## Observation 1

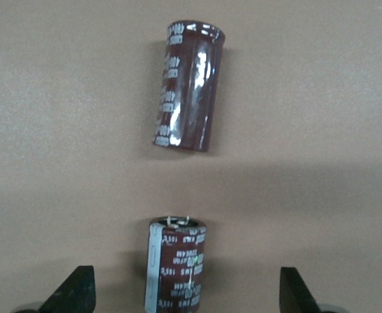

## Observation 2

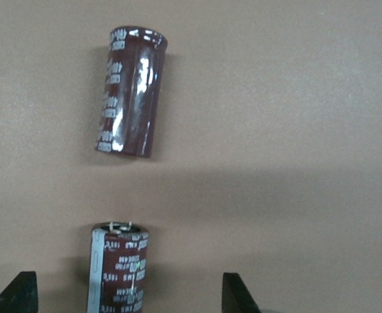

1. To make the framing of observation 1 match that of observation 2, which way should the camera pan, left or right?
right
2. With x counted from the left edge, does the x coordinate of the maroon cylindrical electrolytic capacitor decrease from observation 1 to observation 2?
yes
